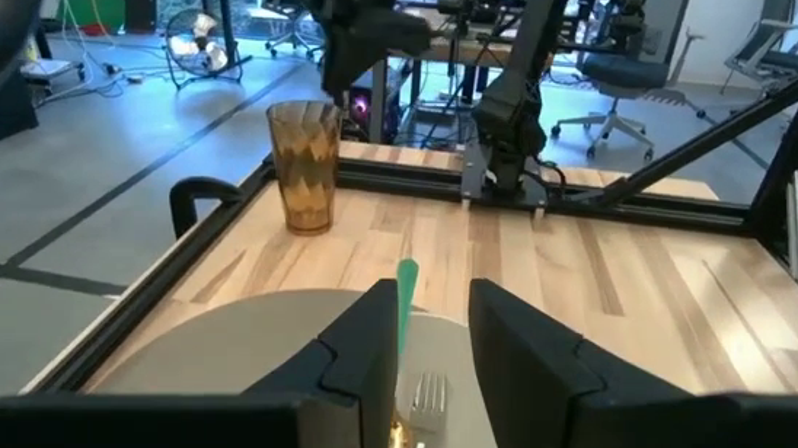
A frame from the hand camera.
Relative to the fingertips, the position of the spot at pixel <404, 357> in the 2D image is lower.
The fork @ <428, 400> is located 31.4 cm from the end effector's fingertips.
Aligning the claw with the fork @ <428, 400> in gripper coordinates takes 1.9 cm right and 22.0 cm down.
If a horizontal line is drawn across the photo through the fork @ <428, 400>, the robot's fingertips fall above it.
